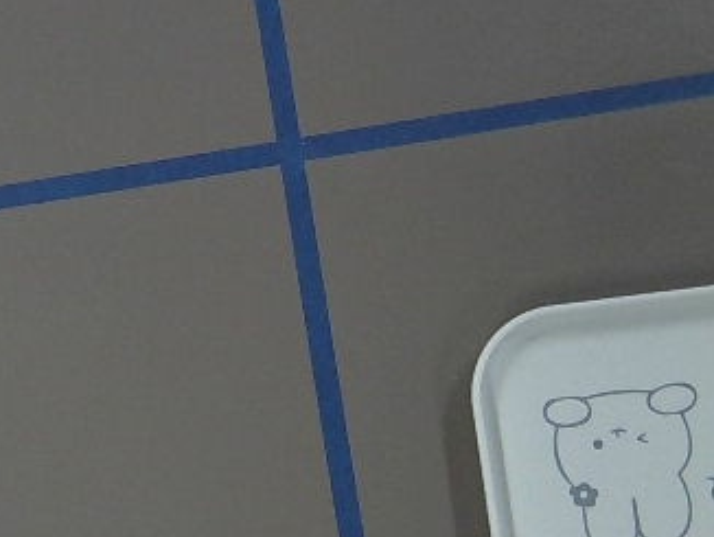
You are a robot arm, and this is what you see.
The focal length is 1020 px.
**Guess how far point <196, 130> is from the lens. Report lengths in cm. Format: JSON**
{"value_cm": 42.2}

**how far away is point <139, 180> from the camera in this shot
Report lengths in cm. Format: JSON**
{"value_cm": 41.6}

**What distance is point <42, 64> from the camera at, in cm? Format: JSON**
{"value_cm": 42.2}

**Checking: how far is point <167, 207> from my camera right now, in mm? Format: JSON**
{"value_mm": 416}

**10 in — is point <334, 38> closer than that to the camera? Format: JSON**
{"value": false}

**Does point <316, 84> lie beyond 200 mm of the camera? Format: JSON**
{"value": true}

